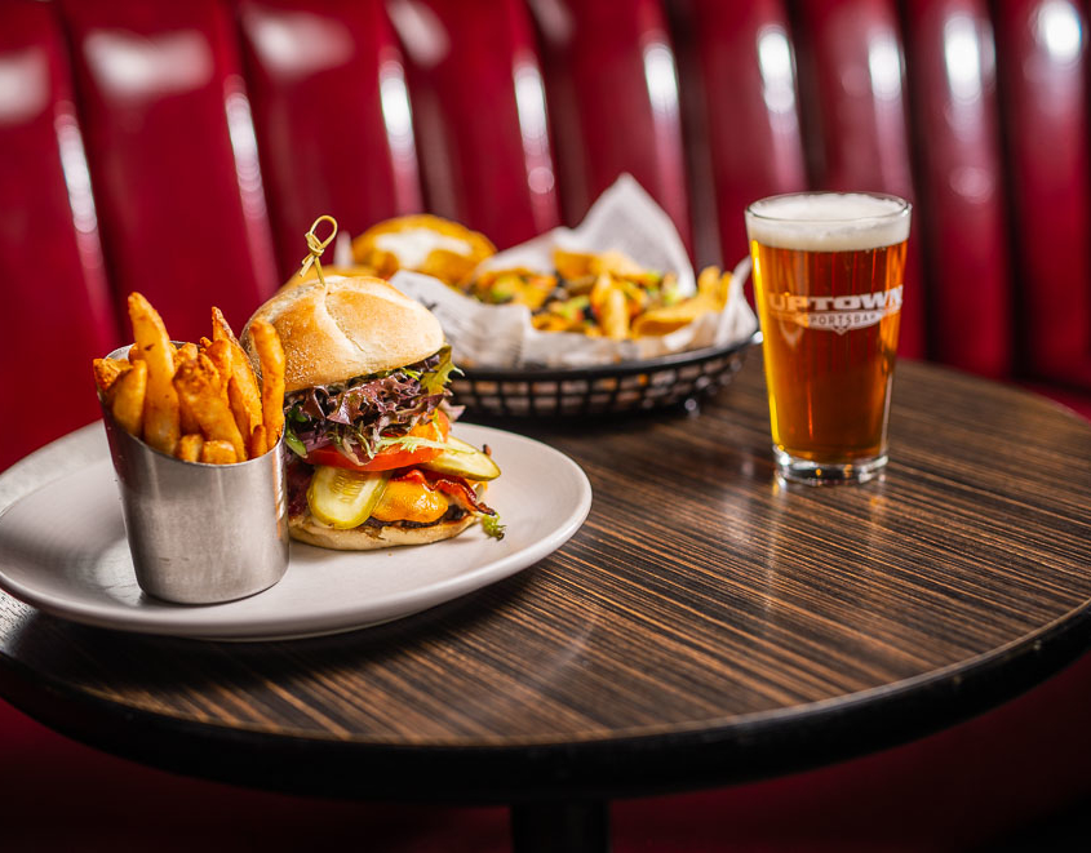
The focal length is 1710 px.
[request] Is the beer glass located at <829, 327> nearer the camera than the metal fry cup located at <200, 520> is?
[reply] No.
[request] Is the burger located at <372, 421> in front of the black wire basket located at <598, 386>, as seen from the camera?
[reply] Yes.
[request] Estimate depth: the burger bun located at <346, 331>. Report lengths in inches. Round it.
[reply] 32
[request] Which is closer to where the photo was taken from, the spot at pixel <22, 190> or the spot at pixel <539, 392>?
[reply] spot at pixel <539, 392>
